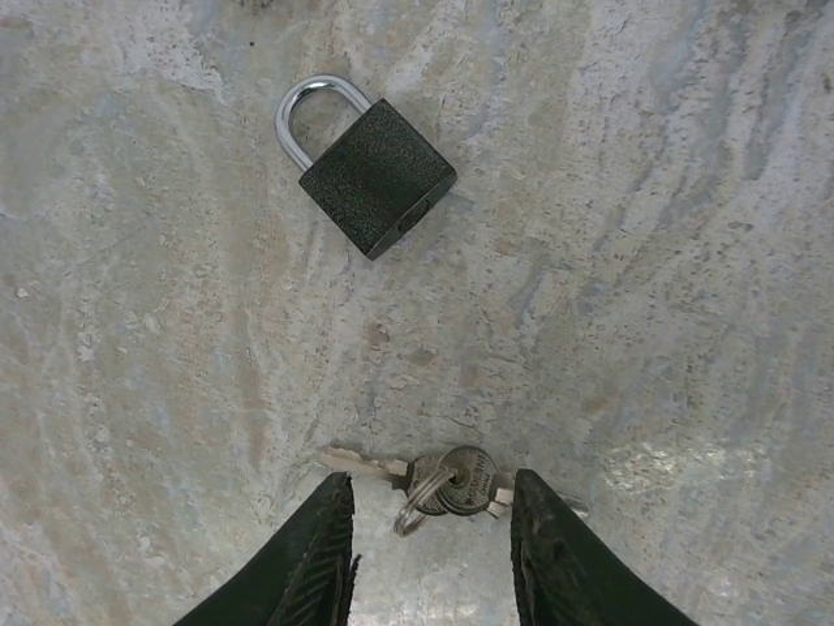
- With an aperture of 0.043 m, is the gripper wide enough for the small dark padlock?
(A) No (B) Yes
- (B)
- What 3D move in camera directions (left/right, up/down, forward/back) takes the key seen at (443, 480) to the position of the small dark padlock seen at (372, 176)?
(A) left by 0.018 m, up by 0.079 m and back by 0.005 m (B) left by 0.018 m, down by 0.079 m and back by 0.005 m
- (A)
